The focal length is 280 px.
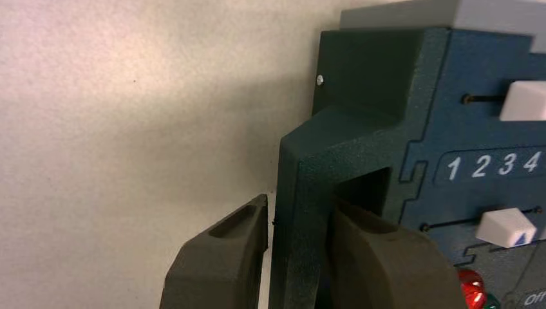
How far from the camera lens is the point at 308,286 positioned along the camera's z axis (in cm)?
11.1

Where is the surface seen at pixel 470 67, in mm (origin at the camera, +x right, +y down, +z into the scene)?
(68, -30, 95)

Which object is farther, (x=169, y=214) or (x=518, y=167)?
(x=169, y=214)

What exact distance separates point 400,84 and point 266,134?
0.322 ft

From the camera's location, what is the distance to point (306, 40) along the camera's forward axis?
165mm

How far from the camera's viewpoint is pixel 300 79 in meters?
0.173

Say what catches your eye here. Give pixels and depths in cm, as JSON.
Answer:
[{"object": "dark teal end handle", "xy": [299, 225], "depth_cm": 9.8}]

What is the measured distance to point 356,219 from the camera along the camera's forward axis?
0.101 m

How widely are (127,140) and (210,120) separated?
0.047 m

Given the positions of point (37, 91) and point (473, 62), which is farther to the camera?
point (37, 91)

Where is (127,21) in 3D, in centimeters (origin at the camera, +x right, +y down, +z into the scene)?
(-7.2, -6.7, 13.7)

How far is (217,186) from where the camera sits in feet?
0.606

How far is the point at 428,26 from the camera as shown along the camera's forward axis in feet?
0.316

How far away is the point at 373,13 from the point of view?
5.18 inches

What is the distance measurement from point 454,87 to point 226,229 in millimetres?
92

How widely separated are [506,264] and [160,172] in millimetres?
200

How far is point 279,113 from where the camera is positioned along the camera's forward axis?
0.582ft

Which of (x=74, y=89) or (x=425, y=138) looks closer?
(x=425, y=138)
